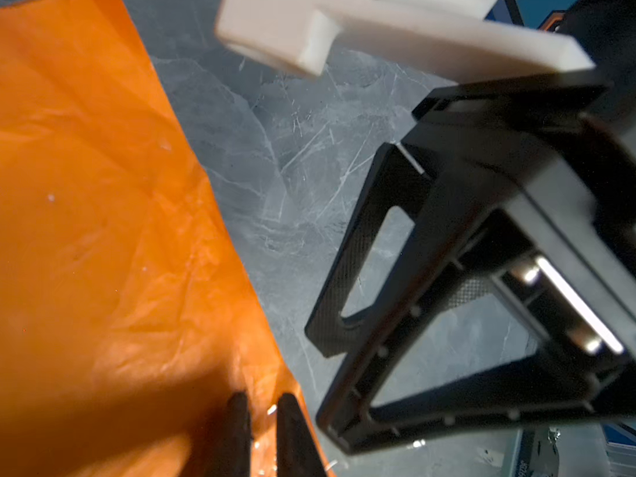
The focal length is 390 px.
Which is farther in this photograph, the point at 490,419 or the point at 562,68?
the point at 490,419

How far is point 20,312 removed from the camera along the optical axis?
61 mm

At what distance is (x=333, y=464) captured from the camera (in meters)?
0.237

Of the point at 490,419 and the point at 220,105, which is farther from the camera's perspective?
the point at 220,105

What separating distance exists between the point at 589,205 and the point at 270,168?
17.0 centimetres

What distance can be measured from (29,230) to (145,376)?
3.6 centimetres

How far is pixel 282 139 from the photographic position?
241 mm

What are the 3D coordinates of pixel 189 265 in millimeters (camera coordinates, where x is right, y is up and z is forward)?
(-30, -6, 89)

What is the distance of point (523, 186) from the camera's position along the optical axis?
0.083m

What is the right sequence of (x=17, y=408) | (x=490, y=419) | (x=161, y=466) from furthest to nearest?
(x=490, y=419) → (x=161, y=466) → (x=17, y=408)

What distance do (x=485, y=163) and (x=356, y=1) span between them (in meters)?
0.045

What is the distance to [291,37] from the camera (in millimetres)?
90

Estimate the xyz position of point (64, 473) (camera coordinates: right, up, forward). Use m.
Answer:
(-0.045, -0.038, 0.068)

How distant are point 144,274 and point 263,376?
44 mm

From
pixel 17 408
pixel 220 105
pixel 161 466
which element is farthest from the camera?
pixel 220 105

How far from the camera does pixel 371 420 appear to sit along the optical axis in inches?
4.60

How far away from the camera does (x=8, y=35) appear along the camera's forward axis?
0.205ft

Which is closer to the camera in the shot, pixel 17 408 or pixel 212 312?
pixel 17 408

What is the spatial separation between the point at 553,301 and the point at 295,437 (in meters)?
0.063

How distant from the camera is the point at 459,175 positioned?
95 mm

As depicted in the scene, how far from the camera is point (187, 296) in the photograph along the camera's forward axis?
88 mm

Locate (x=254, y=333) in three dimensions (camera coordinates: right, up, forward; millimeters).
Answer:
(-18, -23, 106)
